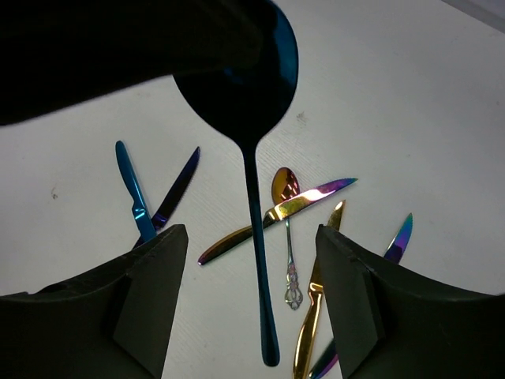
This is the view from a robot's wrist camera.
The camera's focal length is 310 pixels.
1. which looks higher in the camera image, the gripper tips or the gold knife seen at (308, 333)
the gripper tips
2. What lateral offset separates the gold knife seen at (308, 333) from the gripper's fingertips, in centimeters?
right 6.5 centimeters
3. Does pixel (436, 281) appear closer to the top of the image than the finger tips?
no
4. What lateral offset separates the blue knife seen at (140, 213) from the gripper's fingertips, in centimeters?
left 14.2 centimeters
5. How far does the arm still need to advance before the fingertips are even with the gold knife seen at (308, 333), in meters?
0.022 meters
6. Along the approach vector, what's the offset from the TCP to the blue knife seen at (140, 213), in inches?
6.1 inches
